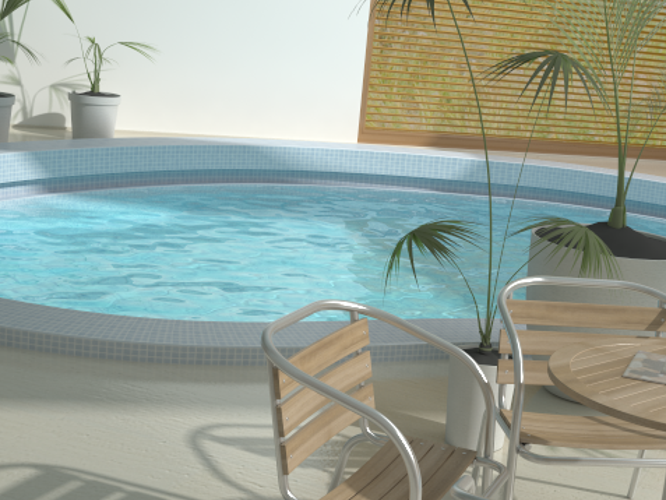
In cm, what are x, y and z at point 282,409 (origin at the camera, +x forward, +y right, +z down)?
(288, -11, 37)

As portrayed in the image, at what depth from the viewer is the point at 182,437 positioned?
4213mm

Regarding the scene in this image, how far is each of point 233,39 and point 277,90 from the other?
0.58 metres

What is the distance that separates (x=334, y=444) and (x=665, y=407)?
5.80ft

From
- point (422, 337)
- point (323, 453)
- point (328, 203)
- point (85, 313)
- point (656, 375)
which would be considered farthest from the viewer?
point (328, 203)

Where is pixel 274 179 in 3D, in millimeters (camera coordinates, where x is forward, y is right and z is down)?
(10753, -489, -599)

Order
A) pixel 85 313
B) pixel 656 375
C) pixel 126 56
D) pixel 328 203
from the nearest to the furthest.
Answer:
1. pixel 656 375
2. pixel 85 313
3. pixel 328 203
4. pixel 126 56

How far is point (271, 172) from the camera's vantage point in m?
10.7

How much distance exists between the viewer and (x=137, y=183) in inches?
395

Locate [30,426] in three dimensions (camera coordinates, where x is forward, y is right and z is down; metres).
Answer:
(4.21, -0.99, 0.58)

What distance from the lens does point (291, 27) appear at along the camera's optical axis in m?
11.2

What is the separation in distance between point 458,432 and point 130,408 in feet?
3.79

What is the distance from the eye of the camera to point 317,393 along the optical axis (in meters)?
2.79

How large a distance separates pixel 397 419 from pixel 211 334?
3.18 feet

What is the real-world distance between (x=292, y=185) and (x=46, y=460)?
6.91m

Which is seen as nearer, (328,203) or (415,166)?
(328,203)

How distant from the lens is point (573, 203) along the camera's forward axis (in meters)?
11.2

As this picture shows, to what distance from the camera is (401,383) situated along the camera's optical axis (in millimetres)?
4956

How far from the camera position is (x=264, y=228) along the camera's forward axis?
8.89 m

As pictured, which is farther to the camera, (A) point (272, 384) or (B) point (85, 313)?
(B) point (85, 313)

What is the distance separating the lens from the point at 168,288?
7.07 metres

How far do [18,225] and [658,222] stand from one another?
5.43m

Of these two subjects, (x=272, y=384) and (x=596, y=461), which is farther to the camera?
(x=596, y=461)
